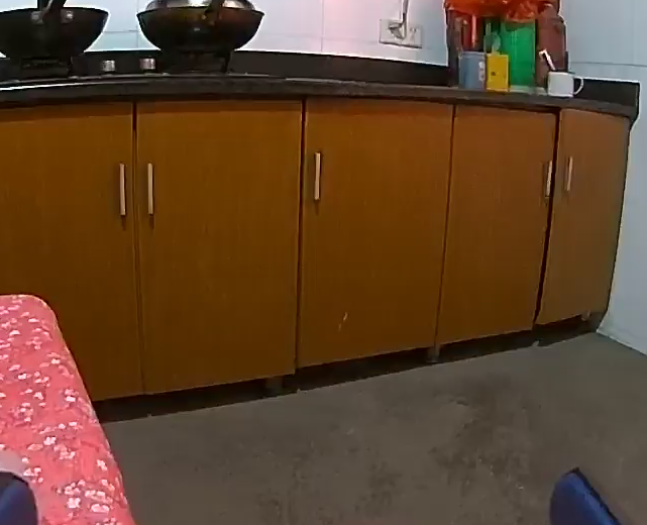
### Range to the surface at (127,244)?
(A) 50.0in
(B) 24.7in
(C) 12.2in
A

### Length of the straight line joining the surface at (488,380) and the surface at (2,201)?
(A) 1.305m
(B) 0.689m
A

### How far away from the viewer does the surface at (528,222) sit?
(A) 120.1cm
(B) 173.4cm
B

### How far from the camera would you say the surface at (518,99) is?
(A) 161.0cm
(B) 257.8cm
A

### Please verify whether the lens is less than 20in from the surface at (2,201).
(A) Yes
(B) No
B

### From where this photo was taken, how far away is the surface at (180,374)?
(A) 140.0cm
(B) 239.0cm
A

